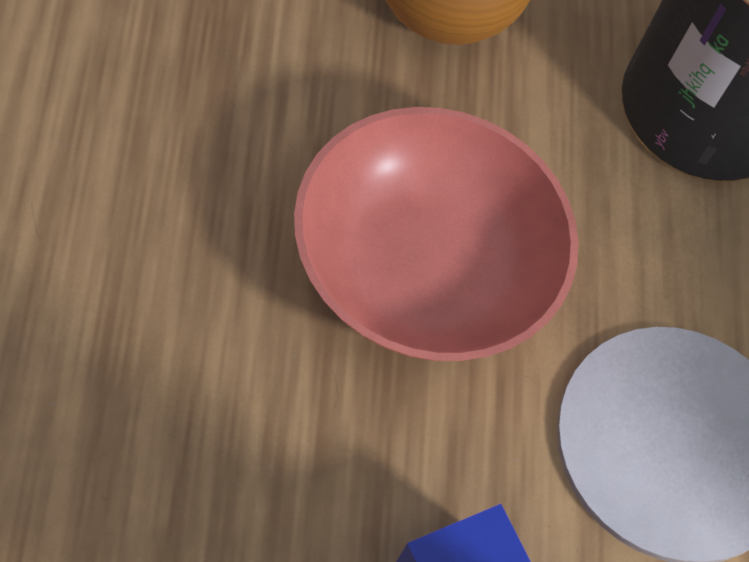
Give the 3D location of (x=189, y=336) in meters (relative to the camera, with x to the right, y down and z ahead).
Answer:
(-0.068, 0.020, 0.539)

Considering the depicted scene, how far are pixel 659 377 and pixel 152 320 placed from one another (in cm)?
19.1

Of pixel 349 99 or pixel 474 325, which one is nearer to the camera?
pixel 474 325

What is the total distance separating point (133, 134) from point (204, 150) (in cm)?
2.8

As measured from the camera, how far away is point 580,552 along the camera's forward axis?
52.5 cm

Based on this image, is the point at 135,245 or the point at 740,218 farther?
the point at 740,218

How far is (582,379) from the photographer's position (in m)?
0.552

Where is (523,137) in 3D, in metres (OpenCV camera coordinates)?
(0.061, -0.059, 0.602)

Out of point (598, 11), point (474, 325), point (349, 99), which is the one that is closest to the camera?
point (474, 325)

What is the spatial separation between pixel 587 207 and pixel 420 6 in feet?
0.341

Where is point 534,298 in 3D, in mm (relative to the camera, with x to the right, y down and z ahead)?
(60, 7, 551)

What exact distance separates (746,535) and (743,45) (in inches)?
6.95

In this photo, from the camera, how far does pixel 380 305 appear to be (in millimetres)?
553

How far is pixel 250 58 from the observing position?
23.59 inches

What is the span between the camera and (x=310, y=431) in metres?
0.530

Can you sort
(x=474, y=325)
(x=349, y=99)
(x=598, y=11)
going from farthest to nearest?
(x=598, y=11)
(x=349, y=99)
(x=474, y=325)

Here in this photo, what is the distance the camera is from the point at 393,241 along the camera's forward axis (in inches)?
22.29

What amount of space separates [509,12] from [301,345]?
159mm

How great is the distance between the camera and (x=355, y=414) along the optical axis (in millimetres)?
535

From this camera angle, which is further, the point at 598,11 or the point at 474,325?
the point at 598,11

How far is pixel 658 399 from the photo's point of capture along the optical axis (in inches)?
21.77

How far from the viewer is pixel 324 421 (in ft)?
1.747

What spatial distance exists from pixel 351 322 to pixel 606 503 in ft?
0.371
